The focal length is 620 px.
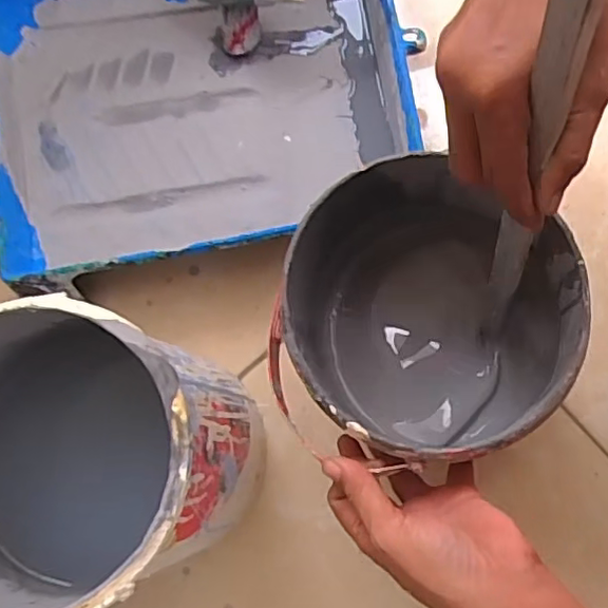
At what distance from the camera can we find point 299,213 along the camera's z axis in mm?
546

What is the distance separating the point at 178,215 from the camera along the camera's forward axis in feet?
1.85

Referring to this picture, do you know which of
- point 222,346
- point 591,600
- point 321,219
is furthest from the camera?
point 222,346

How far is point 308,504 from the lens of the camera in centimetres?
52.6

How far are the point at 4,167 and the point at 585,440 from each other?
0.53 m

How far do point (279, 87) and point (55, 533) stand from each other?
403 mm

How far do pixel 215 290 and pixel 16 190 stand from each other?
0.17 m

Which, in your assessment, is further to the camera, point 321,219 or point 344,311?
point 344,311

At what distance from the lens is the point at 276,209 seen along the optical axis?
0.55 metres

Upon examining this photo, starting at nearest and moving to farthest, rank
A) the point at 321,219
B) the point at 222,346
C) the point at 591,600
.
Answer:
1. the point at 321,219
2. the point at 591,600
3. the point at 222,346

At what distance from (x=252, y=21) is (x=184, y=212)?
17.2cm

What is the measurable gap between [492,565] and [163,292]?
1.298 ft

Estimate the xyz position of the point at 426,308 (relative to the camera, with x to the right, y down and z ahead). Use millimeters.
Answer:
(91, 4, 447)

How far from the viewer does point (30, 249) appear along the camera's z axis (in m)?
0.56

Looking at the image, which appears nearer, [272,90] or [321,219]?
[321,219]

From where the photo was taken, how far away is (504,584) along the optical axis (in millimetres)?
275

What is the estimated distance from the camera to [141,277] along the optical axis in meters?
0.59

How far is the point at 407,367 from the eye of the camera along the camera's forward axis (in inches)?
17.82

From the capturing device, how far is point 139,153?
0.59 meters

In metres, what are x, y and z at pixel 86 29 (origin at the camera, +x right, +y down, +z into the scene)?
(-0.183, -0.240, 0.616)

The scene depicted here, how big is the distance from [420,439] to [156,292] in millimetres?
280

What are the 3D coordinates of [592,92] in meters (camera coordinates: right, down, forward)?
(0.121, -0.089, 0.249)
